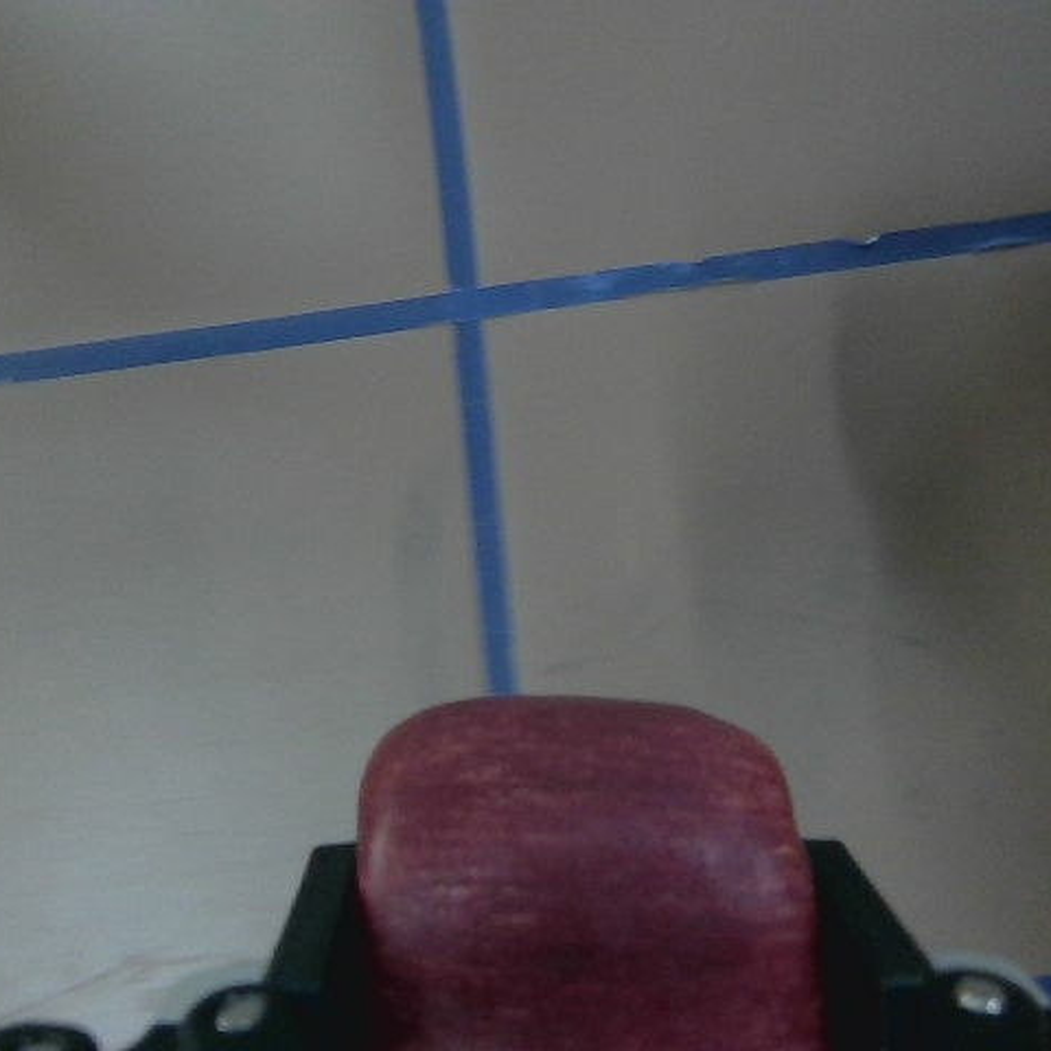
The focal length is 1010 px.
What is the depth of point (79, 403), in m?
0.33
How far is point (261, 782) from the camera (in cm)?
32.6
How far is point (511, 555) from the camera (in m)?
0.32
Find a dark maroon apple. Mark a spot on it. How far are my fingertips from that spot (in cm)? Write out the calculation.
Where the fingertips would meet: pixel (576, 899), depth ≈ 16.0 cm
Dark maroon apple: pixel (585, 870), depth ≈ 13.2 cm
Forward = object depth - fingertip depth = 13.2 - 16.0 = -2.8 cm
Right of the fingertips ≈ -0.1 cm
Down from the fingertips ≈ -1.4 cm
Straight-line distance = √(forward² + right² + down²) = √((-2.8)² + (-0.1)² + (-1.4)²) = 3.1 cm
